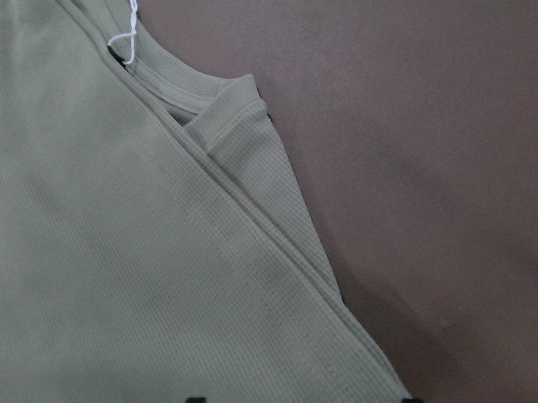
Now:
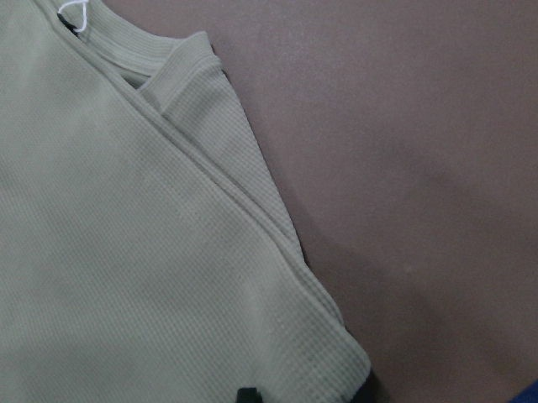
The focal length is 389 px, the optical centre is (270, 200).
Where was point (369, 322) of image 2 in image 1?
[403, 373]
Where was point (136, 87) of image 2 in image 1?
[183, 124]
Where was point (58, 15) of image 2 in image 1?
[108, 47]
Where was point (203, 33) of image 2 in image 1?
[250, 76]
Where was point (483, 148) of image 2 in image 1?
[521, 212]
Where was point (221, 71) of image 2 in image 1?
[267, 116]
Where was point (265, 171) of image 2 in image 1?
[306, 217]
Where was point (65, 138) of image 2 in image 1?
[111, 167]
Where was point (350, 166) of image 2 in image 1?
[390, 219]
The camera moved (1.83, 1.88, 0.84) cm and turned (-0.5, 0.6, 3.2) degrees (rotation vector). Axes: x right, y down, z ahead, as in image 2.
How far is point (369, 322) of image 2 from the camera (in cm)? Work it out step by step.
Match in image 1: (403, 373)
Lens distortion: small
With the camera's turn undone = (403, 373) rotated by (0.5, -0.6, -3.2) degrees = (407, 361)
Parallax in y = 361 − 322 = 39 px
Pixels from centre = 361 − 200 = 161 px
Depth = (focal length × move down − pixels from centre × move ahead) ÷ parallax = (389 × 1.88 − 161 × 0.84) ÷ 39 = (731.32 − 135.24) ÷ 39 = 596.08 ÷ 39 = 15.3 cm
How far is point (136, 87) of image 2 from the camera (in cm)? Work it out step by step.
Match in image 1: (183, 124)
Lens distortion: small
With the camera's turn undone = (183, 124) rotated by (0.5, -0.6, -3.2) degrees = (174, 125)
Parallax in x = 174 − 136 = 38 px
Pixels from centre = 174 − 270 = -96 px
Depth = (focal length × move right − pixels from centre × move ahead) ÷ parallax = (389 × 1.83 − (-96) × 0.84) ÷ 38 = (711.87 − (-80.64)) ÷ 38 = 792.51 ÷ 38 = 20.9 cm
